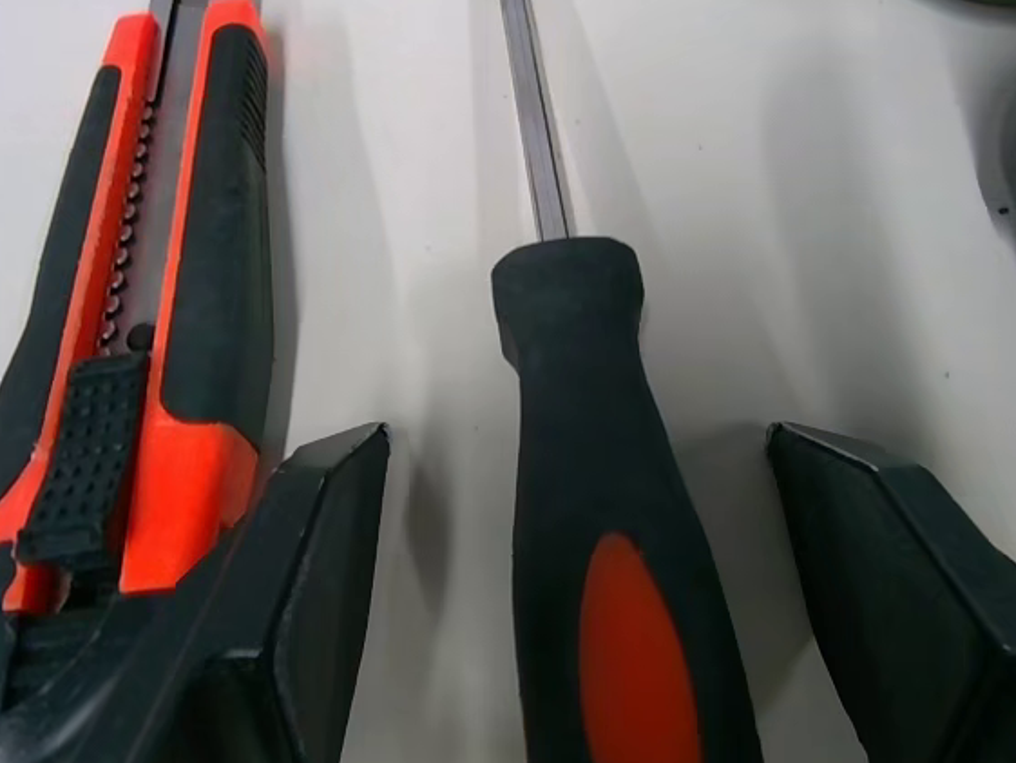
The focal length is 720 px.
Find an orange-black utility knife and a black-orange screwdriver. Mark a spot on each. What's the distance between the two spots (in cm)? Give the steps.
Orange-black utility knife: at (127, 392), depth ≈ 9.6 cm
Black-orange screwdriver: at (605, 609), depth ≈ 7.7 cm
Difference in the image plane ≈ 6.7 cm
Depth difference = 9.6 - 7.7 = 1.9 cm
Distance = √(difference in the image plane² + depth difference²) = √(6.7² + 1.9²) = 7.0 cm
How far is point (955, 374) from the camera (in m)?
0.11
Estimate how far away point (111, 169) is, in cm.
11.8
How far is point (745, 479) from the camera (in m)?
0.10
